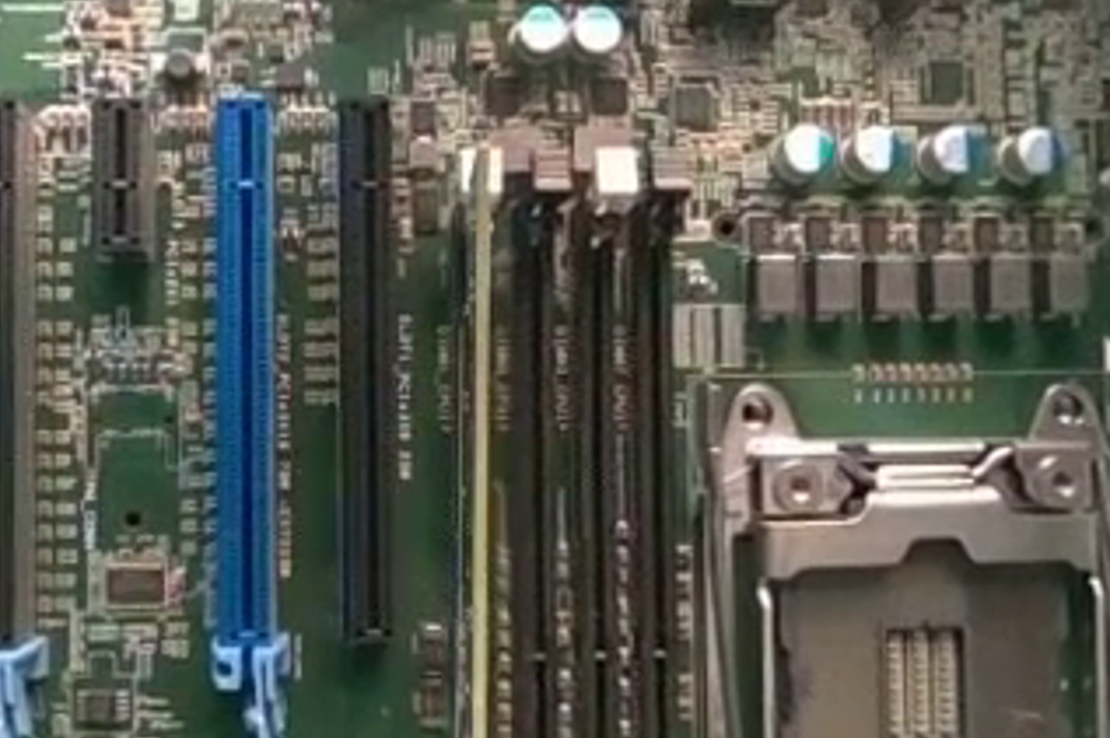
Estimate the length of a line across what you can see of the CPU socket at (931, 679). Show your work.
Physical size ~ 7.0 cm
Opposite edges: (712, 684), (1104, 676)
Size in the image = sqrt((1104 - 712)**2 + (684 - 676)**2) = 392 px
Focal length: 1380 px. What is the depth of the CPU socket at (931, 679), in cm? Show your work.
Distance from the camera = focal length * physical size / size in the image = 1380 * 7.0 / 392 = 24.6 cm
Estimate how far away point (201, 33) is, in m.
0.24
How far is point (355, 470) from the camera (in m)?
0.23
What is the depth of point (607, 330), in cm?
23.7
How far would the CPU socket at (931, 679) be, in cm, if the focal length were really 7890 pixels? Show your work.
Distance from the camera = focal length * physical size / size in the image = 7890 * 7.0 / 392 = 140.9 cm
